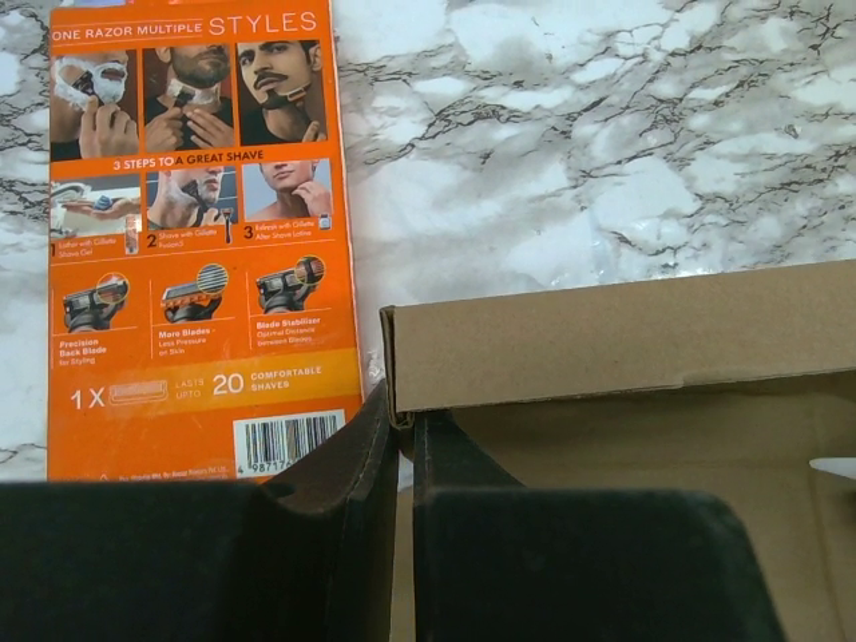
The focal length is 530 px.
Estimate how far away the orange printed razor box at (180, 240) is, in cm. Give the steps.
Physical span ≈ 9.8 cm
Opposite edges: (50, 240), (348, 240)
Apparent span = 348 − 50 = 298 px
Distance = focal length × physical span / apparent span = 530 × 9.8 / 298 = 17.4 cm
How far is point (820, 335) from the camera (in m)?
0.103
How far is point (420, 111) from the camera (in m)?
0.213
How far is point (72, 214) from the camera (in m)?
0.173
